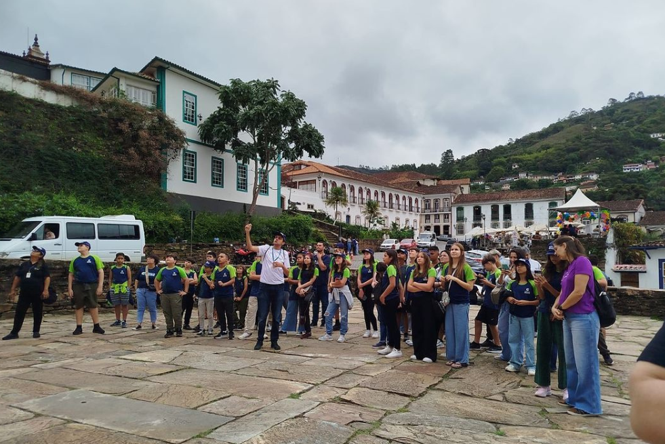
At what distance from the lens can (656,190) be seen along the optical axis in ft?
224

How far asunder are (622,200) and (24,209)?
6839 centimetres

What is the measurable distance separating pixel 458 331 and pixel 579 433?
2.43 metres

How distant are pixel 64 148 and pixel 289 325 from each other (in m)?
16.6

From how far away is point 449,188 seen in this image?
68823 mm

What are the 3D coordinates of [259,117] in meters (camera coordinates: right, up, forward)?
(-4.04, 5.82, 25.44)

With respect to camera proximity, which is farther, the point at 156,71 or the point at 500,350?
the point at 156,71

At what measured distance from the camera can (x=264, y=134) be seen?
26637 millimetres

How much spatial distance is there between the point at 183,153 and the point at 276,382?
73.4 feet

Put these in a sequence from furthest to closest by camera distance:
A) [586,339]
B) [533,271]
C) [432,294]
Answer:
[533,271]
[432,294]
[586,339]

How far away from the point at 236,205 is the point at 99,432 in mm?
25514

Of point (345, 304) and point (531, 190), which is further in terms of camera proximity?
point (531, 190)

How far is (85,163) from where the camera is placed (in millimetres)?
20773

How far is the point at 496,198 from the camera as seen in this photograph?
6407 cm

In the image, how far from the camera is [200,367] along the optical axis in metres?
6.17

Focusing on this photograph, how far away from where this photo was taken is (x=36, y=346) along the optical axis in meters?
7.67

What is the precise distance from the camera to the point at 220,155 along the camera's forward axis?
1102 inches

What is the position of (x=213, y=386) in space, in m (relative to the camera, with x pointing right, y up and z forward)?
(-1.34, -1.86, 5.15)

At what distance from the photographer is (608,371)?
6.32 metres

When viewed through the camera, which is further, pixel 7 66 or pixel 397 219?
pixel 397 219

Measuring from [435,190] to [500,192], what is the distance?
9.38 meters

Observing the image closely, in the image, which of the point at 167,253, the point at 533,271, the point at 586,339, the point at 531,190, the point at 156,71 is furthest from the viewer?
the point at 531,190

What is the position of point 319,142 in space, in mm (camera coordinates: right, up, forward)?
(-784, 4836, 27839)
